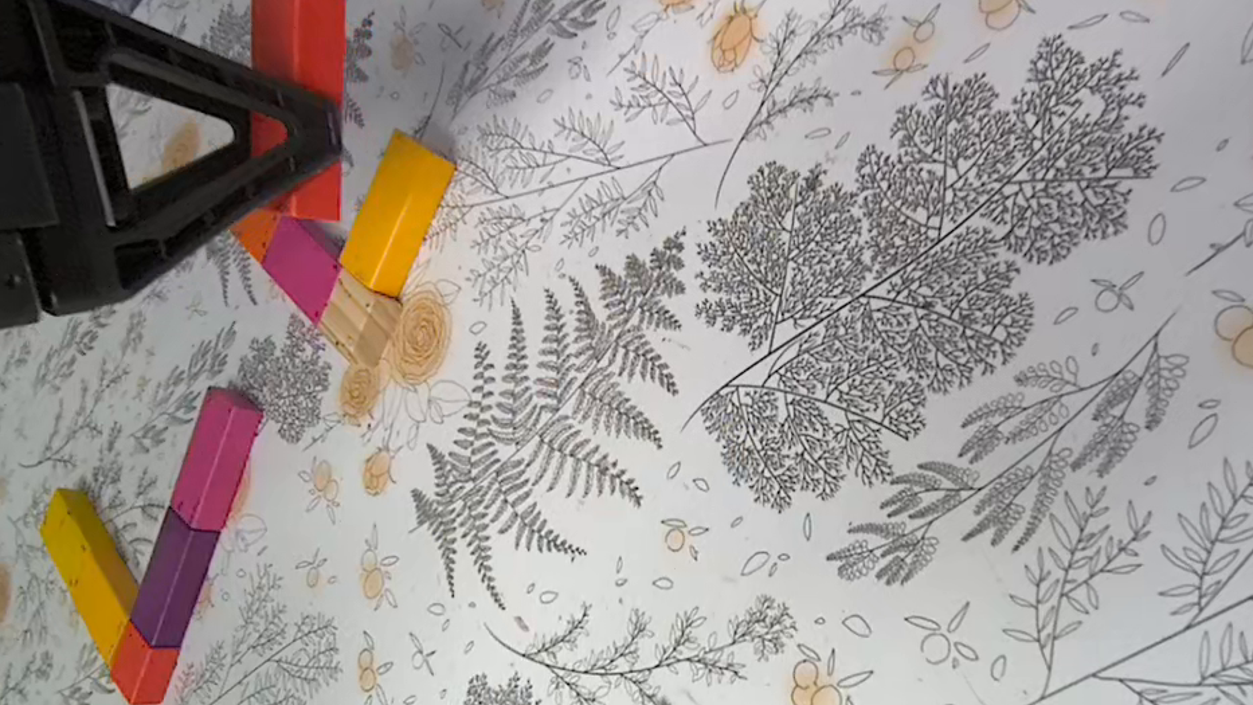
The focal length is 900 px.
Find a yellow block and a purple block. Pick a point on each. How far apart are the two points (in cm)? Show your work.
Yellow block: pixel (71, 532), depth ≈ 49.6 cm
Purple block: pixel (179, 566), depth ≈ 43.7 cm
Gap across the image ≈ 9.6 cm
Depth gap = 49.6 − 43.7 = 5.9 cm
Distance = √(gap across the image² + depth gap²) = √(9.6² + 5.9²) = 11.3 cm
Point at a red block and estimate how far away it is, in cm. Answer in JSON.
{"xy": [143, 666], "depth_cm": 44.2}
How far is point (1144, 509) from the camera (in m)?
0.23
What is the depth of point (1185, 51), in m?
0.23
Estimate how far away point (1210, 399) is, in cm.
22.1
